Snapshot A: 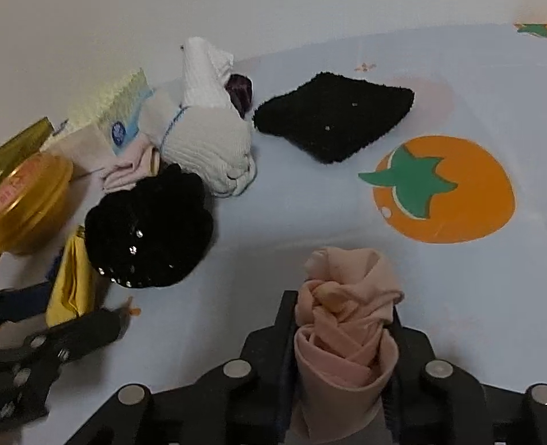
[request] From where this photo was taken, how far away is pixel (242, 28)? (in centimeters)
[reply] It's about 39 centimeters away.
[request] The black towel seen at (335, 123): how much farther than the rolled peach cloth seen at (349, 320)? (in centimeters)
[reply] Just about 12 centimeters.
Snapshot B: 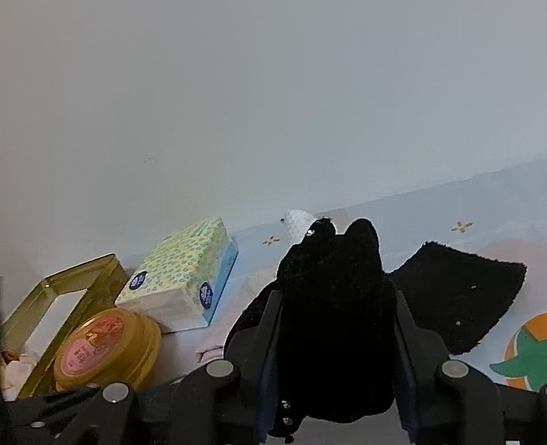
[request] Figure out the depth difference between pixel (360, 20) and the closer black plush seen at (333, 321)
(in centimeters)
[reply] 22 centimeters farther.
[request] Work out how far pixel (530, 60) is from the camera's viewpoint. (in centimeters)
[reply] Roughly 28 centimeters from the viewpoint.
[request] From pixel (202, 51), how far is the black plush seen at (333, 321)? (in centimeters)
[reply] 36 centimeters or so.
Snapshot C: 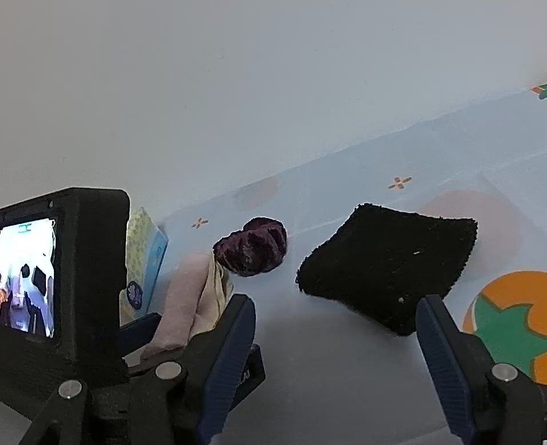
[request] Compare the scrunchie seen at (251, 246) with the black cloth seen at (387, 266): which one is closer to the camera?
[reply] Looks like the black cloth.
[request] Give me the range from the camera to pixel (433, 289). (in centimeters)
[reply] It's roughly 17 centimeters from the lens.
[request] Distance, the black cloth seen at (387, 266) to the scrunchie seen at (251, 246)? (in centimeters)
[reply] Estimated: 11 centimeters.
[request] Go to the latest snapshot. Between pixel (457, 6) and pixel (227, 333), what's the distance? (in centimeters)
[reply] Approximately 36 centimeters.
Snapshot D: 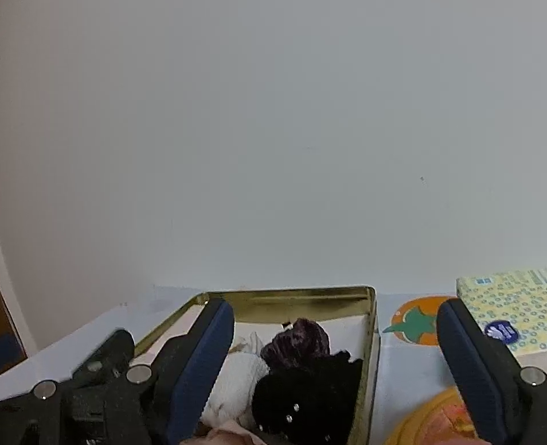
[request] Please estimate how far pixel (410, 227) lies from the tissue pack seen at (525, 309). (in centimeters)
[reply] Just about 16 centimeters.
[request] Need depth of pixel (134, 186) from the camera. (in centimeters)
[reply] 49 centimeters from the camera.
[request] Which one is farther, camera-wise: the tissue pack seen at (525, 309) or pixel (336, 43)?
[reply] Looks like pixel (336, 43).
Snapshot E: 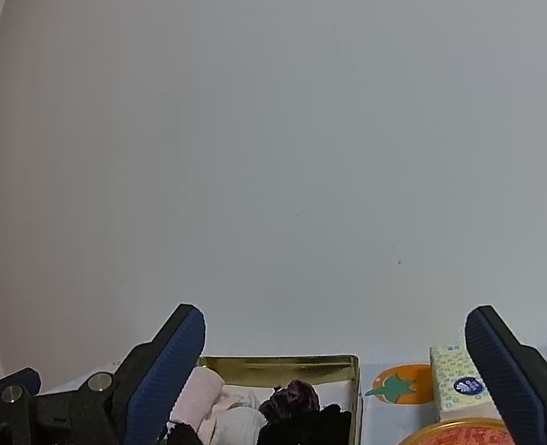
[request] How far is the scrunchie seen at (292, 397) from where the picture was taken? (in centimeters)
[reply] It's about 27 centimeters away.
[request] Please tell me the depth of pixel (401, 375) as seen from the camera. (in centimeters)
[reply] It's about 34 centimeters away.
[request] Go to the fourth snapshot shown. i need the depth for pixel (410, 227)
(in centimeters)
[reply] I'd estimate 33 centimeters.
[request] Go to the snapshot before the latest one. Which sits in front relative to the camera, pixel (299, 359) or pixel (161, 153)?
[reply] Pixel (299, 359) is in front.
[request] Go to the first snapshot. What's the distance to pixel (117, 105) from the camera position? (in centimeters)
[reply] Looks like 33 centimeters.
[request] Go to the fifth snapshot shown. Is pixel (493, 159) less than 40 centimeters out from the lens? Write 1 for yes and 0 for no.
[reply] 1
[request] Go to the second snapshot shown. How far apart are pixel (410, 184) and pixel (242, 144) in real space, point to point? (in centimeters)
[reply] I get 21 centimeters.
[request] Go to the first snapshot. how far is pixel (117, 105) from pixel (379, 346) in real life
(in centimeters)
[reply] The distance is about 34 centimeters.
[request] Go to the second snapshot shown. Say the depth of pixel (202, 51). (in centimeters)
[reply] That's 37 centimeters.
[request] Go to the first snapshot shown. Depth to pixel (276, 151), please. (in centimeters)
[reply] Looks like 25 centimeters.
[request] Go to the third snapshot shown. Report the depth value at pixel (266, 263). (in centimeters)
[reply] That's 27 centimeters.
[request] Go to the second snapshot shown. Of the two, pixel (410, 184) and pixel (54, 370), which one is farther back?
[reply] Pixel (410, 184), it's more distant.
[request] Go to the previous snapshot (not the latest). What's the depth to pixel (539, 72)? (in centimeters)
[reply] Somewhere near 23 centimeters.
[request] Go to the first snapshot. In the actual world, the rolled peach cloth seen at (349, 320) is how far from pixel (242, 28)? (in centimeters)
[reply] Around 40 centimeters.
